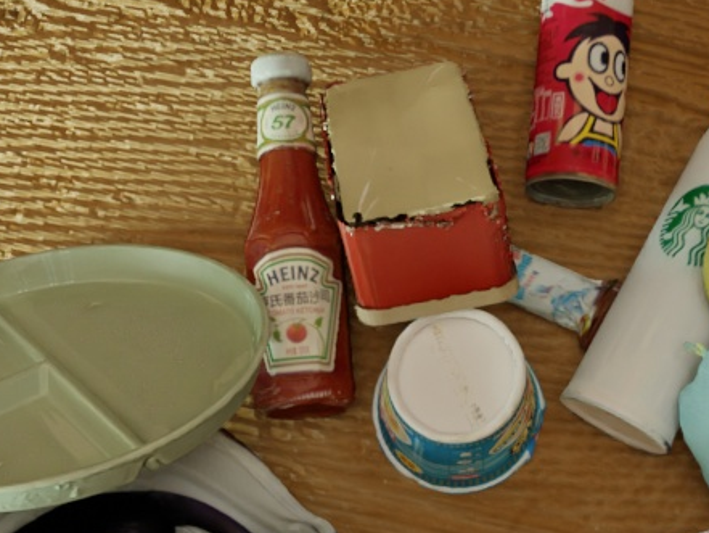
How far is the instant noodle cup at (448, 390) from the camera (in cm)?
78.7
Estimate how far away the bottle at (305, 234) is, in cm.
82.8
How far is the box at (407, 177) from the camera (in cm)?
77.7
